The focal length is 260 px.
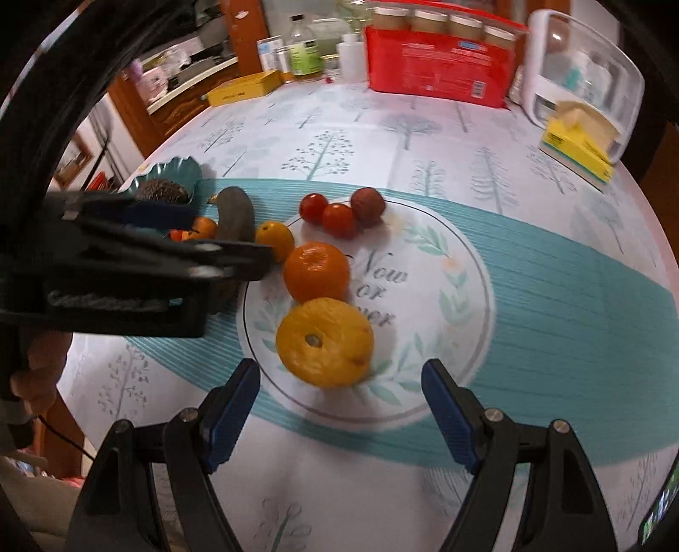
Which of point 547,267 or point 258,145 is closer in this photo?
point 547,267

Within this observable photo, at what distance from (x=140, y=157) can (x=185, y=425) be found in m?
1.50

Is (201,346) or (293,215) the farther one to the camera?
(293,215)

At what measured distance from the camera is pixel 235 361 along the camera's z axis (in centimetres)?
17.6

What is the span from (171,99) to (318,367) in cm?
160.0

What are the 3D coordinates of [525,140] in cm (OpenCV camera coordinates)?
(30.6, -25.0, 29.2)

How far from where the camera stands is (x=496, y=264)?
191mm

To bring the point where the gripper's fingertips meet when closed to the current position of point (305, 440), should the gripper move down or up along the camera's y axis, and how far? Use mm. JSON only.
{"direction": "down", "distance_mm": 58}

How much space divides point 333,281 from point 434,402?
3.84 inches

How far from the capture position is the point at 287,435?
0.484 feet

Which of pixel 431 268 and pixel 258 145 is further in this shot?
pixel 258 145

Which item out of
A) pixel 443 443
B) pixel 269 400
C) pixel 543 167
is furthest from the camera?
pixel 543 167

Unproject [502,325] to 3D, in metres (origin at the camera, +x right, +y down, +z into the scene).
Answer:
(0.121, 0.025, 0.166)

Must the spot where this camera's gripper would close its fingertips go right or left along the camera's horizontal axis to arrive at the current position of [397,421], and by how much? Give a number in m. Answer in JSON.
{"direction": "right", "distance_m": 0.035}

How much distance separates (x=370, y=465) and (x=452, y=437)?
0.08 m

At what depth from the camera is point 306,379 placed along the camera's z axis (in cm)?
13.2

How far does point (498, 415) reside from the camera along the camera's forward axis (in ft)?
0.23

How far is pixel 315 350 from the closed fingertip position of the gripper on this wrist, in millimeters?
16

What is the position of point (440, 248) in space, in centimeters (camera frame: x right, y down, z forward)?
(8.3, -3.6, 20.4)

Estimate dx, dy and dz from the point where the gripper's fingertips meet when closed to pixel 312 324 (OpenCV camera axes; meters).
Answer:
(-0.016, -0.020, 0.003)

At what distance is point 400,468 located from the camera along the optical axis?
0.13m

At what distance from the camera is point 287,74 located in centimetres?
48.1

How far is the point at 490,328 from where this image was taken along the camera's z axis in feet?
0.55

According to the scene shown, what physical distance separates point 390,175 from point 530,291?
0.18m

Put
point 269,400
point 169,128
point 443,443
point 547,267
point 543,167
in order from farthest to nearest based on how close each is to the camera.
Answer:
point 169,128
point 543,167
point 547,267
point 269,400
point 443,443

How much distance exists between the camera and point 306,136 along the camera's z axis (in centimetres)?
31.7

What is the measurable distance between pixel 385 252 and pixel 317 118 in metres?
0.29
